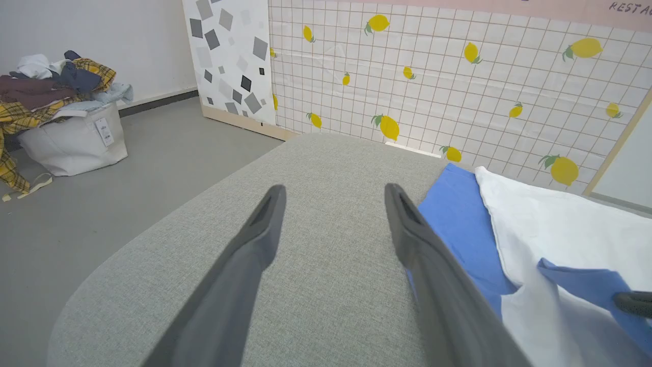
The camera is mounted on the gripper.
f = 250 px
Query: What's the distance from my viewpoint to the spot at pixel 532,92? Spell it out.
Result: seven hundred forty-three millimetres
Query: what depth is the spot at pixel 268,324 at
Spell it out.
Result: two hundred eleven millimetres
Query: Estimate the distance between the camera and the spot at pixel 567,118. Spell it out.
Result: seven hundred twenty-seven millimetres
Query: Guess how far the spot at pixel 381,285 is from the lens. Spell it out.
Result: two hundred forty millimetres
